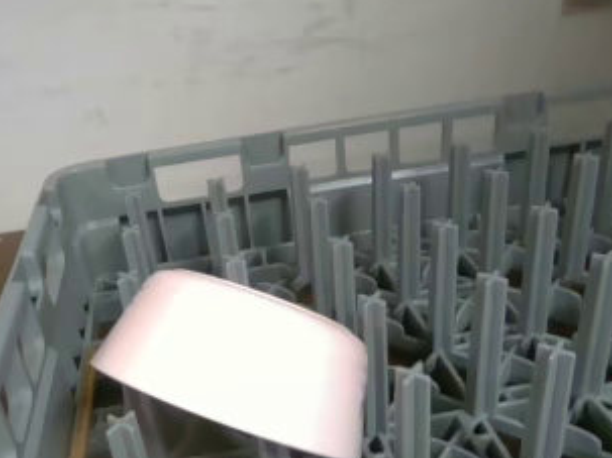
Check whether the width of the pale pink bowl located at (227, 352) is under 4cm.
[A] No
[B] Yes
A
I'm curious how long the pale pink bowl located at (227, 352) is.
[A] 4cm
[B] 10cm
[C] 7cm
B
